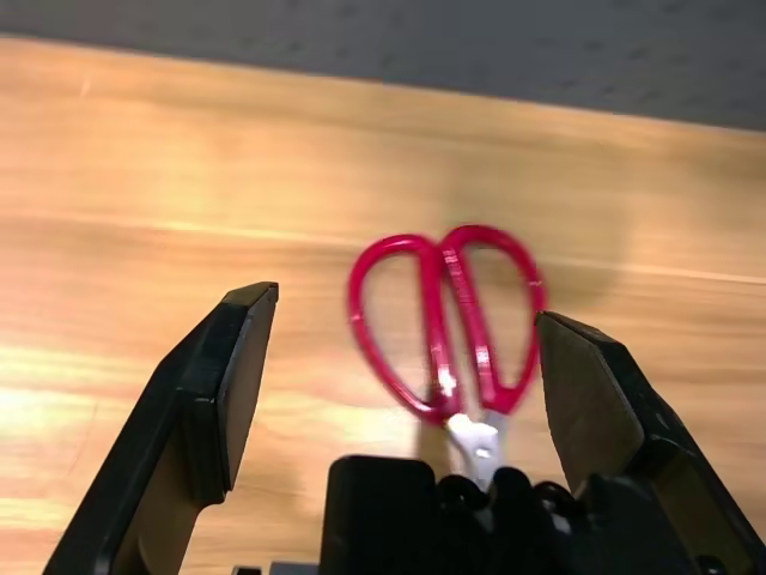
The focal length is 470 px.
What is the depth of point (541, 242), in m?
0.224
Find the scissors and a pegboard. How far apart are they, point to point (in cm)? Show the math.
Scissors: at (443, 260), depth ≈ 21.3 cm
Pegboard: at (663, 59), depth ≈ 24.0 cm
Difference across the image ≈ 15.8 cm
Depth difference = 24.0 - 21.3 = 2.7 cm
Distance = sqrt(difference across the image^2 + depth difference^2) = sqrt(15.8^2 + 2.7^2) = 16.0 cm
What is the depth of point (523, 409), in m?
0.194
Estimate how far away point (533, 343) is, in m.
0.203
